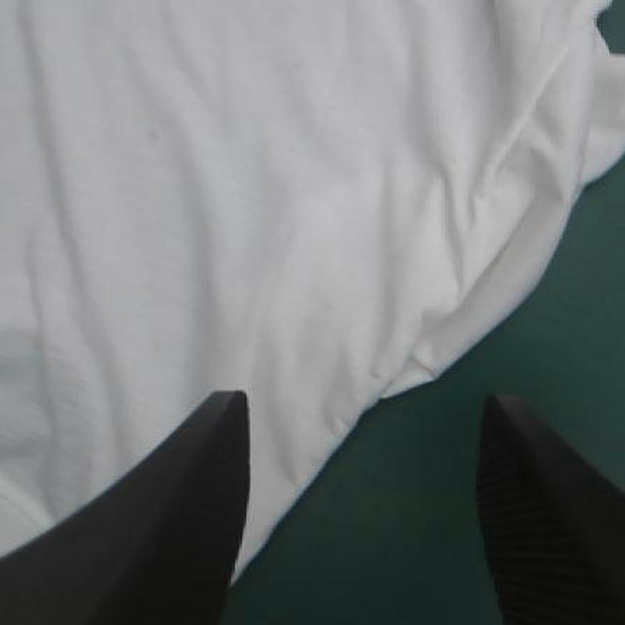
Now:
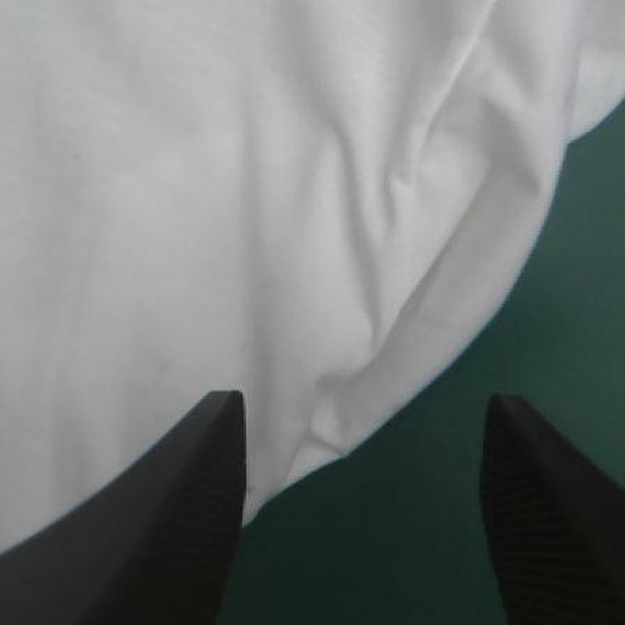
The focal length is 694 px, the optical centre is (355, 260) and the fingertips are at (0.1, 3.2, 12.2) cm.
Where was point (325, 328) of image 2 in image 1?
[428, 286]
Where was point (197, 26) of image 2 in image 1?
[359, 116]
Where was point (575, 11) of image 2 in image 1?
[587, 102]
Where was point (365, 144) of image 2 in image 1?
[458, 179]
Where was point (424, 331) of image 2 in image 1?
[492, 291]
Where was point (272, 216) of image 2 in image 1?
[399, 220]
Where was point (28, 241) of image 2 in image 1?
[251, 235]
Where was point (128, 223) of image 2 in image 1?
[312, 225]
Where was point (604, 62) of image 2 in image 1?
[607, 134]
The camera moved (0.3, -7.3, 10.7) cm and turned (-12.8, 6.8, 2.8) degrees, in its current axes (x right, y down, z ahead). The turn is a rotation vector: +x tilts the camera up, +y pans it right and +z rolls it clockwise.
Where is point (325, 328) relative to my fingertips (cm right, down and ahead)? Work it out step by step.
In image 1: (428, 286)
Lens distortion: small
Without the rotation = (428, 286) rotated by (12.8, -6.8, -2.8) degrees = (343, 128)
Shift in y = 128 - 328 = -200 px
Pixels from centre = 128 - 260 = -132 px
Depth = (focal length · move down - pixels from centre · move ahead) / shift = (694 · (-7.3) - (-132) · 10.7) / (-200) = (-5066.2 - (-1412.4)) / (-200) = -3653.8 / (-200) = 18.3 cm
Right of the camera = (x - centre x) · depth / focal length = (325 - 355) · 18.3 / 694 = -0.8 cm
Down from the camera = (y - centre y) · depth / focal length = (328 - 260) · 18.3 / 694 = 1.8 cm
Offset = (right, down, depth) - fingertips = (-0.8, 1.8, 18.3) - (0.1, 3.2, 12.2) = (-0.9, -1.4, 6.1) cm
Would the fingertips close on that exact spot? no
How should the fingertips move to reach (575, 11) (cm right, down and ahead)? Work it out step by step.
In image 1: (587, 102)
Lens distortion: small
Without the rotation = (587, 102) rotated by (12.8, -6.8, -2.8) degrees = (501, -75)
Shift in y = -75 - 11 = -86 px
Pixels from centre = -75 - 260 = -335 px
Depth = (focal length · move down - pixels from centre · move ahead) / shift = (694 · (-7.3) - (-335) · 10.7) / (-86) = (-5066.2 - (-3584.5)) / (-86) = -1481.7 / (-86) = 17.2 cm
Right of the camera = (x - centre x) · depth / focal length = (575 - 355) · 17.2 / 694 = 5.5 cm
Down from the camera = (y - centre y) · depth / focal length = (11 - 260) · 17.2 / 694 = -6.2 cm
Offset = (right, down, depth) - fingertips = (5.5, -6.2, 17.2) - (0.1, 3.2, 12.2) = (5.4, -9.4, 5.0) cm
Would the fingertips close on that exact spot? no
